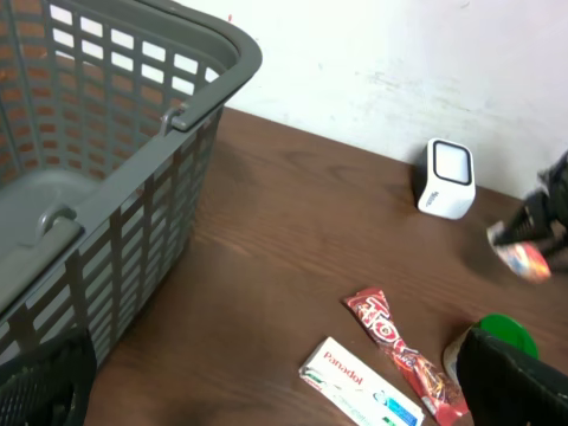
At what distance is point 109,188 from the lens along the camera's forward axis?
0.180 m

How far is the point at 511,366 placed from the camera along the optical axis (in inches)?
3.00

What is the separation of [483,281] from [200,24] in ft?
1.763

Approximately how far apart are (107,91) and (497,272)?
0.615 metres

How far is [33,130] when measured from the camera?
0.443m

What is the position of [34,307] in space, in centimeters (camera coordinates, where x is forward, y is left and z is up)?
(18.8, 12.5, -4.7)

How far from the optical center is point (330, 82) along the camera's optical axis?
69.7cm

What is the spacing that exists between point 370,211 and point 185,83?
37.9 cm

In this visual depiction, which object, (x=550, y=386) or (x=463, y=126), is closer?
(x=550, y=386)

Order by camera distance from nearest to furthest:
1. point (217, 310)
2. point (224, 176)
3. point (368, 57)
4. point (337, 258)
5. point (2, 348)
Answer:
point (2, 348) < point (217, 310) < point (337, 258) < point (224, 176) < point (368, 57)

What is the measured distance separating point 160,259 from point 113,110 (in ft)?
0.590

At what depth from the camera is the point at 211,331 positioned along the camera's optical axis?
0.433 meters

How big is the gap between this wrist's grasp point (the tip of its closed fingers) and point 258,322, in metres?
0.374

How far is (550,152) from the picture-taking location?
0.710 metres

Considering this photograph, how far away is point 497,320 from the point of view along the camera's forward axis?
44.6 centimetres

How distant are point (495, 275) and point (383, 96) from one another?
355mm

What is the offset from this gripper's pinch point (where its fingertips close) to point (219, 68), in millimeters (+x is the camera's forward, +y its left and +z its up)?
(239, 53, 160)

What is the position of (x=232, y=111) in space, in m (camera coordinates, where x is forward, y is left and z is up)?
(0.752, 0.101, 0.199)

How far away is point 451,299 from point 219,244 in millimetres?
340

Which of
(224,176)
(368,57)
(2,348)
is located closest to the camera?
(2,348)

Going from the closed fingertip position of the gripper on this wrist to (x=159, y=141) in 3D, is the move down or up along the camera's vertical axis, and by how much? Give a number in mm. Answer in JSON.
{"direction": "up", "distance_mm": 74}

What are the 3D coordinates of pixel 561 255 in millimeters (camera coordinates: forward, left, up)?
(493, -353, -53)

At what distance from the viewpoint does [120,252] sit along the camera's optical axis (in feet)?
0.835

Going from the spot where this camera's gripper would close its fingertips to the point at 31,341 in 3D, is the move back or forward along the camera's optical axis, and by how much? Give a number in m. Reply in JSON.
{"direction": "forward", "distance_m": 0.110}

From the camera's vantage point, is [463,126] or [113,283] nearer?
[113,283]

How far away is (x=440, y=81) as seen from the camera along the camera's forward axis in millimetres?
662

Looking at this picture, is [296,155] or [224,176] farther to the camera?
[296,155]
